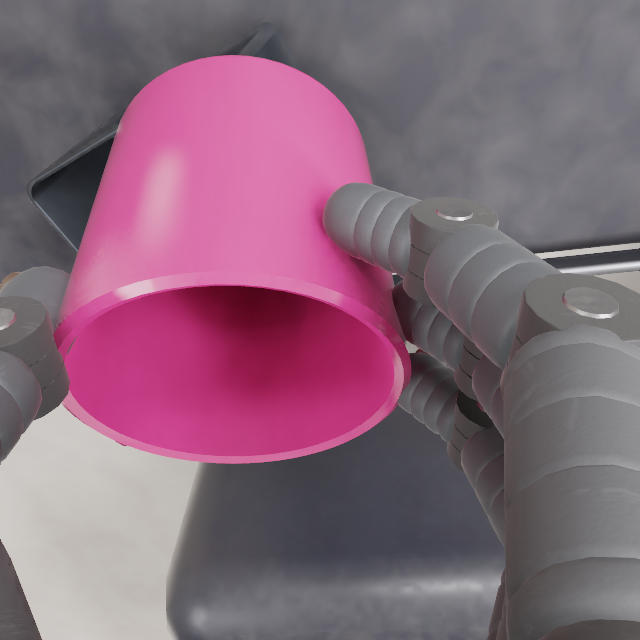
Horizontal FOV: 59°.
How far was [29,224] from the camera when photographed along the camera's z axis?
46.8cm

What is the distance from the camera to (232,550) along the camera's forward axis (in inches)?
38.78

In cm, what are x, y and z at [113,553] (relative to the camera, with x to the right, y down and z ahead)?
(-85.5, 96.7, 232.0)

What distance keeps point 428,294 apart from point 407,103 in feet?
1.11

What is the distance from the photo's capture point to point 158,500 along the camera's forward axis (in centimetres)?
210.8

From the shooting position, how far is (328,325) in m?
0.18

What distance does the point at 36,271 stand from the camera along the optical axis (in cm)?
12.7

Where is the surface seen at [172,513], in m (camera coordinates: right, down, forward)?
(-0.566, 0.743, 2.151)

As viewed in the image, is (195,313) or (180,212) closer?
(180,212)

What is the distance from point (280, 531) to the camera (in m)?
1.00

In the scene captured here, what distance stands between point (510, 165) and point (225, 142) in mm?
347

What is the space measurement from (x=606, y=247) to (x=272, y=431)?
1494 mm

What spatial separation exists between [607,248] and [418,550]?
0.96 meters

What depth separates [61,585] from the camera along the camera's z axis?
2.48m

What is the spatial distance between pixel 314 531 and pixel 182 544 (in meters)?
0.26

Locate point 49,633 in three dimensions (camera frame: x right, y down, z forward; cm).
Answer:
(-131.9, 152.9, 273.2)

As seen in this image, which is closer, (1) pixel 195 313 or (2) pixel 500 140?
(1) pixel 195 313

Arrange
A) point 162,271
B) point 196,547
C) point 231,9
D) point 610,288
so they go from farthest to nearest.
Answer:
point 196,547, point 231,9, point 162,271, point 610,288

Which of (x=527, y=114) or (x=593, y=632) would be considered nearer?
(x=593, y=632)

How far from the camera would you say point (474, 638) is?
886 mm

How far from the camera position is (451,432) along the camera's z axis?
132 mm

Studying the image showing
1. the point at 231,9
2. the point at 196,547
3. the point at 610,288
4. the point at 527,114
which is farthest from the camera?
the point at 196,547

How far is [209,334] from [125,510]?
220.8 cm
